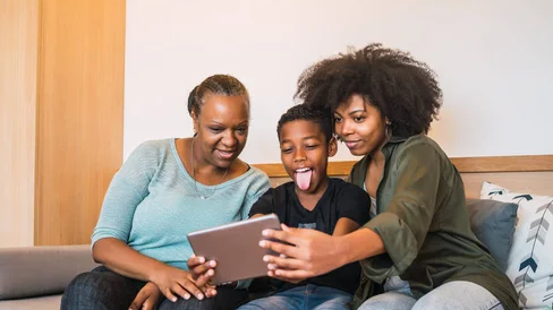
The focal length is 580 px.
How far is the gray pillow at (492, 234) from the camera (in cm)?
147.2
